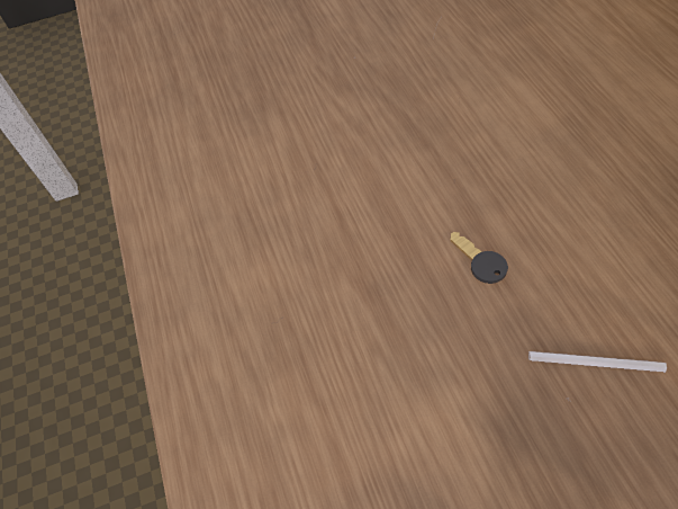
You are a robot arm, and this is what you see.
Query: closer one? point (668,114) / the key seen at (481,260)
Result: the key seen at (481,260)
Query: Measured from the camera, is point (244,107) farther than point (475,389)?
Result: yes
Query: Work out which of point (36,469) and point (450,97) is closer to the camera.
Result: point (450,97)
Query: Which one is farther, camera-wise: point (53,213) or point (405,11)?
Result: point (53,213)
